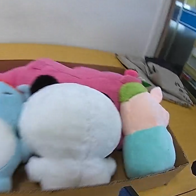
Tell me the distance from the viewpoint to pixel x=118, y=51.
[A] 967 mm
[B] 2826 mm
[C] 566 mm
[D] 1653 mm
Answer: [A]
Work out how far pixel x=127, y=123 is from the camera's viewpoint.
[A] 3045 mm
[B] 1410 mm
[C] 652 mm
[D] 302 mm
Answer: [D]
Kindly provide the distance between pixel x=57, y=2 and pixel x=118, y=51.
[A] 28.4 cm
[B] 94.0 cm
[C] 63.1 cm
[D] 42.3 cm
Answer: [D]
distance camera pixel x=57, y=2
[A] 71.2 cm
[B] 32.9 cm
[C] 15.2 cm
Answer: [A]
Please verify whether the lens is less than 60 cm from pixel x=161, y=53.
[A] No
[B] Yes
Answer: [A]
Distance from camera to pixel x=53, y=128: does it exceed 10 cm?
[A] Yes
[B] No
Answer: [A]
